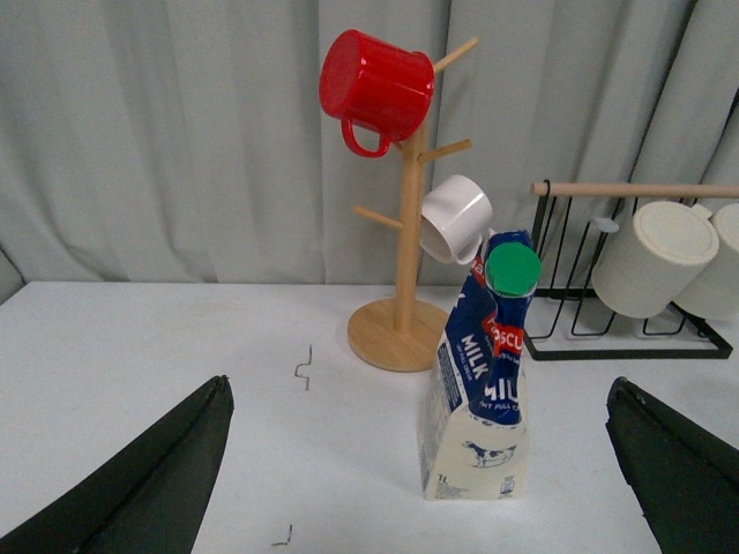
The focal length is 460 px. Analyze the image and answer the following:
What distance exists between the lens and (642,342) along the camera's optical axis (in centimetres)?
52.2

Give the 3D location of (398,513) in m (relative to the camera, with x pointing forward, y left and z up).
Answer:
(0.350, -0.022, -0.175)

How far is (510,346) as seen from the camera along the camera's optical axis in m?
0.273

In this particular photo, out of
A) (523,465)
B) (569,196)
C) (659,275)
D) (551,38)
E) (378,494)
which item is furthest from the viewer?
(569,196)

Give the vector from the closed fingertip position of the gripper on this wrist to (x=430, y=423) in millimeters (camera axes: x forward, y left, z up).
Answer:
(265, -39, -89)

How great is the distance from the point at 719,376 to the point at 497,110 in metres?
0.370

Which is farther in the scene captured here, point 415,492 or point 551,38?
point 551,38

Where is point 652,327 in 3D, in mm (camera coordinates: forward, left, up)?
(539, -334, -51)

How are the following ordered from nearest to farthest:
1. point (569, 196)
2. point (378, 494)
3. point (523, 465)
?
1. point (523, 465)
2. point (378, 494)
3. point (569, 196)

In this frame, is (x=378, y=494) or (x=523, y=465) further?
(x=378, y=494)

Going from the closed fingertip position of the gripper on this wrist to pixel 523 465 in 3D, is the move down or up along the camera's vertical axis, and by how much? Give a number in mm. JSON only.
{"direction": "down", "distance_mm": 110}

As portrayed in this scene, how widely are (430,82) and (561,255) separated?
11.94 inches

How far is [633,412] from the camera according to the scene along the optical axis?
9.1cm

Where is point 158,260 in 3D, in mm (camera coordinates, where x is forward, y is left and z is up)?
(595, 273, 31)

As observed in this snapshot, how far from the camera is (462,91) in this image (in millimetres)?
466

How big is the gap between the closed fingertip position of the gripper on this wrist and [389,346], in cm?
39.8

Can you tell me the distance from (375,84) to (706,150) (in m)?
0.402

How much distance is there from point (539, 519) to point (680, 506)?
12.24 inches

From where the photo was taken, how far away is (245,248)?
58.2 cm

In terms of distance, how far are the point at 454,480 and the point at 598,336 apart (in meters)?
0.290

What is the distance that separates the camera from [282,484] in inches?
14.57

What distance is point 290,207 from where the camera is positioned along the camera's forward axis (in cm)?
54.7

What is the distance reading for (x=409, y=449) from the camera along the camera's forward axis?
401 mm

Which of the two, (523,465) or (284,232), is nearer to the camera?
(523,465)

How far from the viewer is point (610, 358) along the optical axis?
0.508 metres

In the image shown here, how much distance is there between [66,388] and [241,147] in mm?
303

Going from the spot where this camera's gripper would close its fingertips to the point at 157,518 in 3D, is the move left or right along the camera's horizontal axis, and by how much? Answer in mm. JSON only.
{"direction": "left", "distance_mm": 42}
